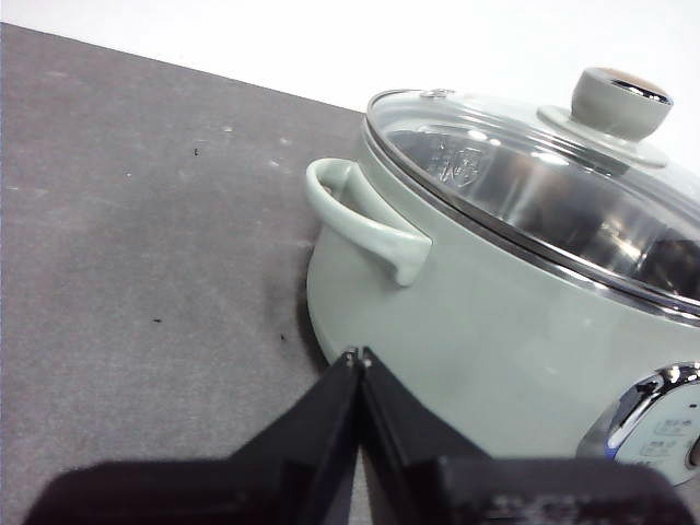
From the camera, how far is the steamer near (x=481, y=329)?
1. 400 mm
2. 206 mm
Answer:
2
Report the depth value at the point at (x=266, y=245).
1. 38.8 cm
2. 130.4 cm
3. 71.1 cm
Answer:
1
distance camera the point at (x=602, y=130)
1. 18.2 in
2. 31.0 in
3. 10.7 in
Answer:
3
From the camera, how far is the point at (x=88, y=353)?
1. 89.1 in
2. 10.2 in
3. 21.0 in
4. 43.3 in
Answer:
2
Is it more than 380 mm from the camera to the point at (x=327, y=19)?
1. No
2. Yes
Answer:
2
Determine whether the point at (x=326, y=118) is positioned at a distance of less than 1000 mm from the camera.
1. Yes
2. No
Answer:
1
